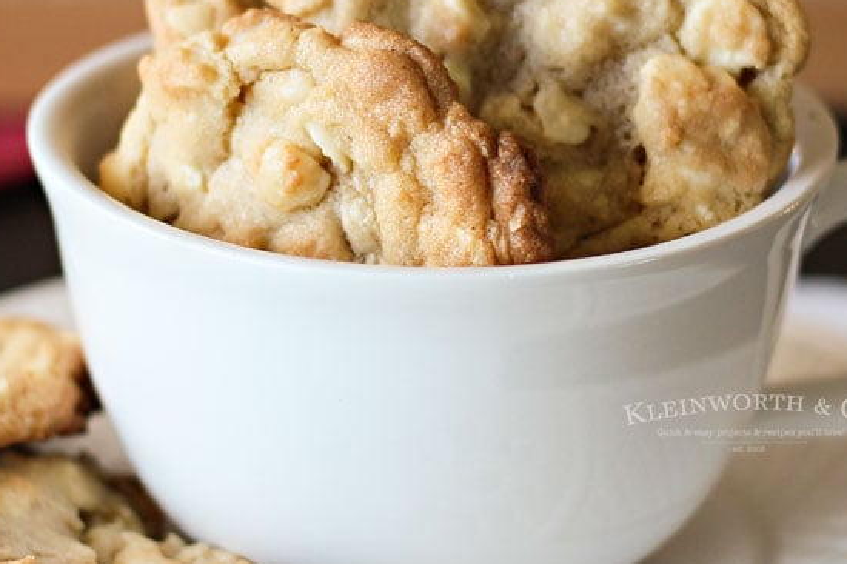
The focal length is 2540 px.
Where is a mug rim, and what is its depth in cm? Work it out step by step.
Pixel: (88, 193)
Edges: (33, 162), (803, 205)
Size in pixels = √((803 − 33)² + (205 − 162)²) = 771 px
Physical size ≈ 9.9 cm
Depth = focal length × physical size / size in pixels = 2540 × 9.9 / 771 = 32.6 cm
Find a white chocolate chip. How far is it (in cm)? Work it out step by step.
Pixel: (726, 33)
Edges: (687, 14), (772, 53)
Size in pixels = √((772 − 687)² + (53 − 14)²) = 94 px
Physical size ≈ 1.1 cm
Depth = focal length × physical size / size in pixels = 2540 × 1.1 / 94 = 29.7 cm
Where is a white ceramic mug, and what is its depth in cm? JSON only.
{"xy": [475, 378], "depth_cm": 29.9}
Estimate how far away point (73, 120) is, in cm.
34.4
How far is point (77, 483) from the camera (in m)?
0.334
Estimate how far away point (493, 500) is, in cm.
30.9
